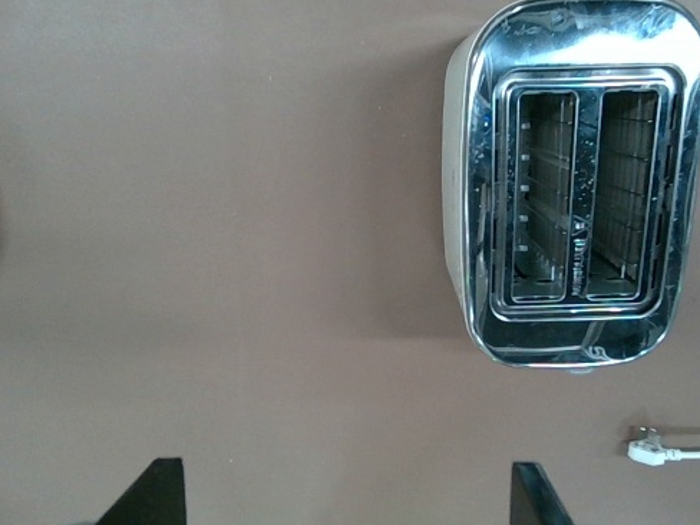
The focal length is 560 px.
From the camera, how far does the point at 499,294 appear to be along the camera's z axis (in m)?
0.375

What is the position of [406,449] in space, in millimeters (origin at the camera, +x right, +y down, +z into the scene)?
(65, 213, 624)

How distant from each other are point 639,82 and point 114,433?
24.45 inches

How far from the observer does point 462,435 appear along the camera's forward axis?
2.019ft

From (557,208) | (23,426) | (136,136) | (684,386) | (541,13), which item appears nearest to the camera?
(541,13)

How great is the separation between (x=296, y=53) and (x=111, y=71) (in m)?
0.172

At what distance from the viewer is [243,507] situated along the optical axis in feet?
2.164

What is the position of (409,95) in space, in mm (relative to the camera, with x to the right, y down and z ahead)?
(56, -155, 516)

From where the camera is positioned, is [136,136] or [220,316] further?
[220,316]

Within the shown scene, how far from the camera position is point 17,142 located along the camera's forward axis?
0.552m

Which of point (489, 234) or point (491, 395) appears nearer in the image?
point (489, 234)

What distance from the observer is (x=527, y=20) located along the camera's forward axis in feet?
1.068

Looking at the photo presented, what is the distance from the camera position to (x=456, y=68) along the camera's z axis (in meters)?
0.417

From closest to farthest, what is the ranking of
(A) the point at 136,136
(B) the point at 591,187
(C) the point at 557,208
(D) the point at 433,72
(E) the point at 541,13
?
(E) the point at 541,13, (B) the point at 591,187, (C) the point at 557,208, (D) the point at 433,72, (A) the point at 136,136

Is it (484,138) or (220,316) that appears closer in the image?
(484,138)

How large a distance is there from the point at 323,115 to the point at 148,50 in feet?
0.551

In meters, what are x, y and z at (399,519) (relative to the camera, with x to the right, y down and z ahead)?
(0.059, 0.308, 0.653)

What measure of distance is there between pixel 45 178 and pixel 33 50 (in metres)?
0.117

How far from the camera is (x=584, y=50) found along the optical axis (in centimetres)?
32.5

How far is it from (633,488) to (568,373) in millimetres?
176

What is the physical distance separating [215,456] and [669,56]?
23.02 inches

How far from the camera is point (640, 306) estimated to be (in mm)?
372

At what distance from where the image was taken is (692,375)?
577 millimetres
